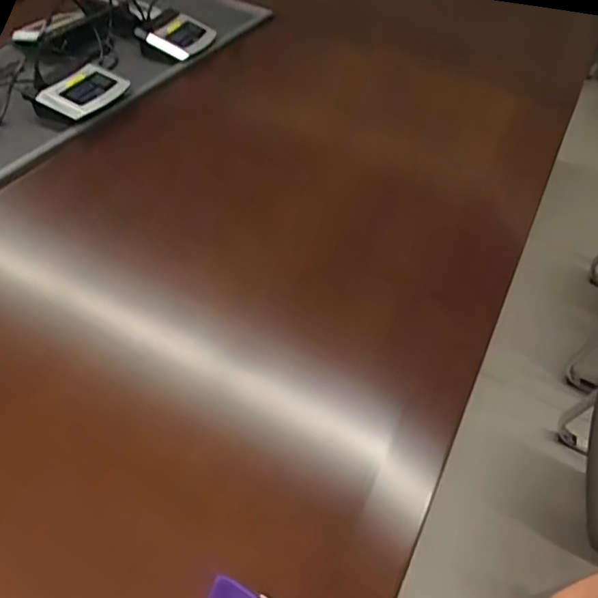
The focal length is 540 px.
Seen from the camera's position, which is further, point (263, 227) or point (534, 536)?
point (534, 536)

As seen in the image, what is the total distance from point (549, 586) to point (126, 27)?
1.722 metres

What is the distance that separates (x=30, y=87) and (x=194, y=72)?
16.93 inches

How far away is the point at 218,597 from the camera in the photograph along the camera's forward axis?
1.772 ft

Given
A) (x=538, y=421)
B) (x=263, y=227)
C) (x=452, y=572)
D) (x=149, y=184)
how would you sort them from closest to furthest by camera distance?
(x=263, y=227) < (x=149, y=184) < (x=452, y=572) < (x=538, y=421)

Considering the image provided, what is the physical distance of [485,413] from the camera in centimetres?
162.5

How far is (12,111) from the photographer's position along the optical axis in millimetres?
1105

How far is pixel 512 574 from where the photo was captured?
1.301m

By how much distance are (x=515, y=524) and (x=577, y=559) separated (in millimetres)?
162

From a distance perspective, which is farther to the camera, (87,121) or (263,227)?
(87,121)

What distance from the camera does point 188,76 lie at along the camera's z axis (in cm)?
139.7

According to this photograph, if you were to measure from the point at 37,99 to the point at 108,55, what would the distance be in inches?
12.69

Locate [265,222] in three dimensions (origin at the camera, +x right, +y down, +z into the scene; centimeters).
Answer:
(-5.7, -13.3, 92.4)

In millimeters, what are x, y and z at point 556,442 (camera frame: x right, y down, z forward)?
(724, 402, 1503)

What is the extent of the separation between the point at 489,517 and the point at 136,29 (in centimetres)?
151.3

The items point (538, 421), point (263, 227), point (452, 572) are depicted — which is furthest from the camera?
point (538, 421)

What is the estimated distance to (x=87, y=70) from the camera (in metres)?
1.149

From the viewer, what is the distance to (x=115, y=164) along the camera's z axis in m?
1.071

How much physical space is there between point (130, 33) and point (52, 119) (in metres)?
0.388

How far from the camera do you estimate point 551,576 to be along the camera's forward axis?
1.301m

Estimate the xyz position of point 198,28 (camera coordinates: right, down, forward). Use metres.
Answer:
(-0.267, -0.722, 1.427)

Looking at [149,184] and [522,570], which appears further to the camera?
[522,570]

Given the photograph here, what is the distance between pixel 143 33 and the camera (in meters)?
1.343
